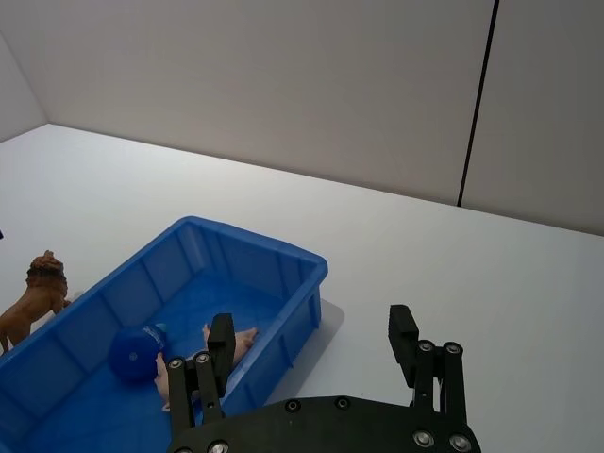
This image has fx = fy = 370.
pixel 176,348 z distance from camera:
35.2 cm
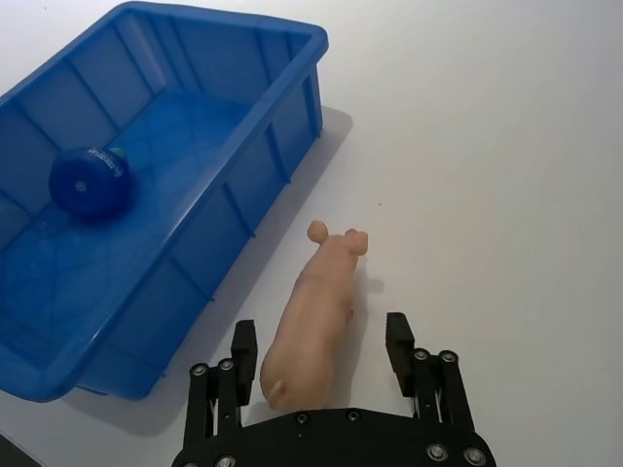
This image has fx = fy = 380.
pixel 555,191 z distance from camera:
23.4 cm
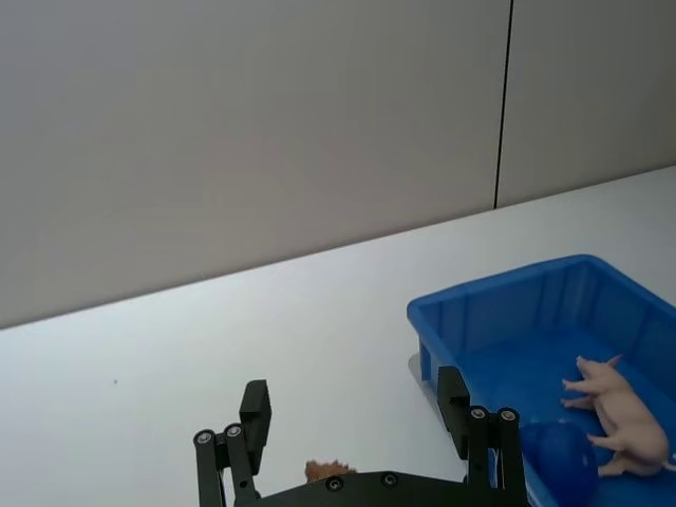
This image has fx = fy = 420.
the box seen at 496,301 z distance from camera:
34.3 cm
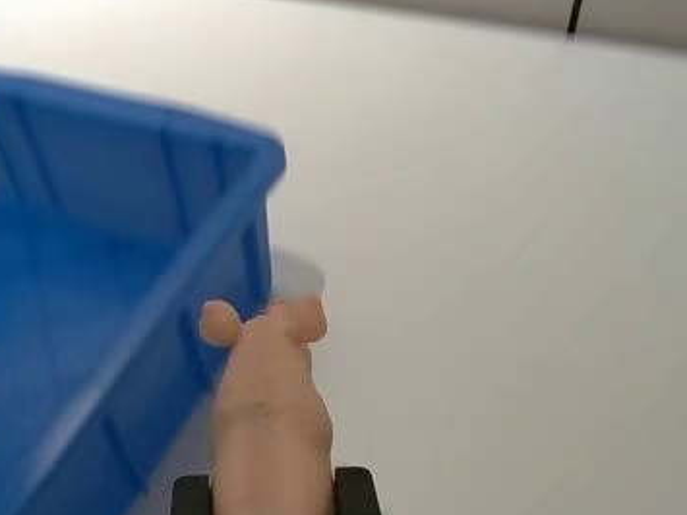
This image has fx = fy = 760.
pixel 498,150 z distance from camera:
39.1 cm
